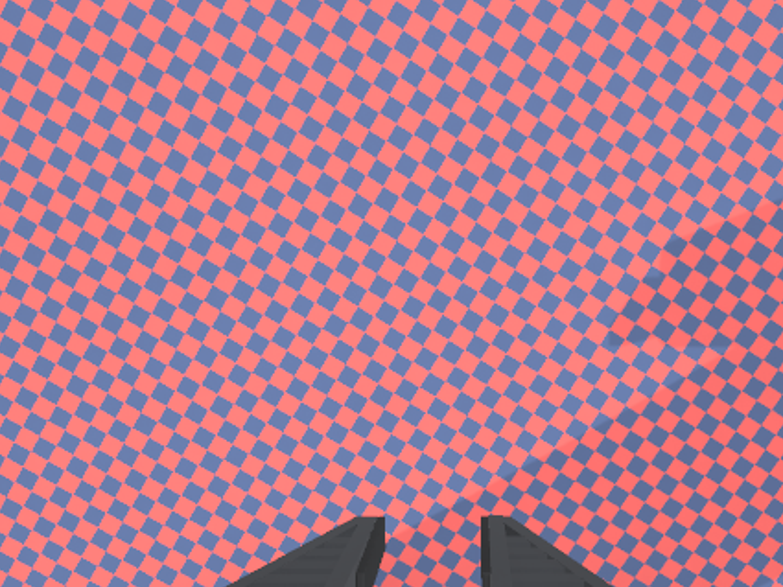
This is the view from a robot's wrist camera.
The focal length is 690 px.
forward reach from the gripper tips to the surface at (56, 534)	15 centimetres
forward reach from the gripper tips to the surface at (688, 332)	15 centimetres
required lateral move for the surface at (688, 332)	Right
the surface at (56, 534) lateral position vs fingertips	18 centimetres to the left
